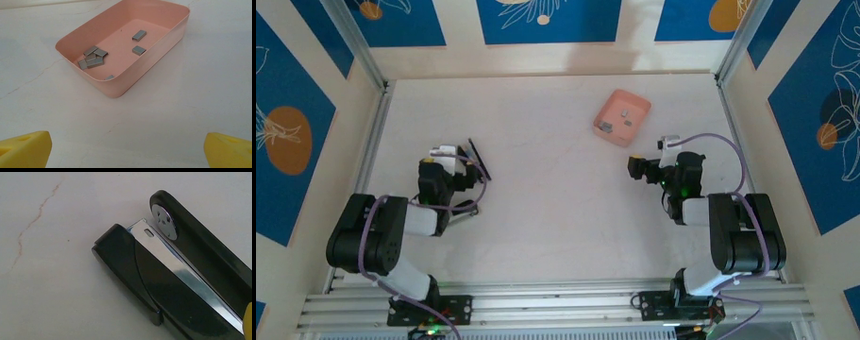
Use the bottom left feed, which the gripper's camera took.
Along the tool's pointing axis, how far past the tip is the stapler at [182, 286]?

About 39 millimetres

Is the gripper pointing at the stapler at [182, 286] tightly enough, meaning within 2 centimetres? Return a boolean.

False

